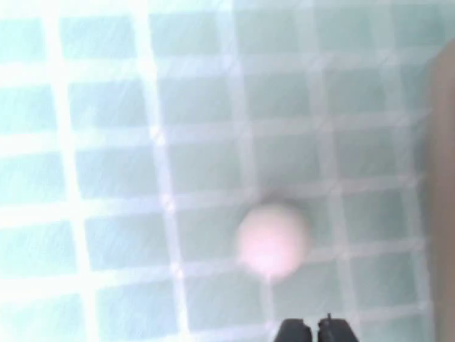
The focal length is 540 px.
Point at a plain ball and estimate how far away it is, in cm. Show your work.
Pixel: (273, 230)
Opposite edges: (253, 272), (293, 207)
Size in pixels = √((293 - 253)² + (272 - 207)²) = 76 px
Real size ≈ 4.3 cm
Distance from the camera = focal length · real size / size in pixels = 540 · 4.3 / 76 = 30.6 cm
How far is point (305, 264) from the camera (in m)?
0.32
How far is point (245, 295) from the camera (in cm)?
30.8
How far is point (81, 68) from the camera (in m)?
0.30
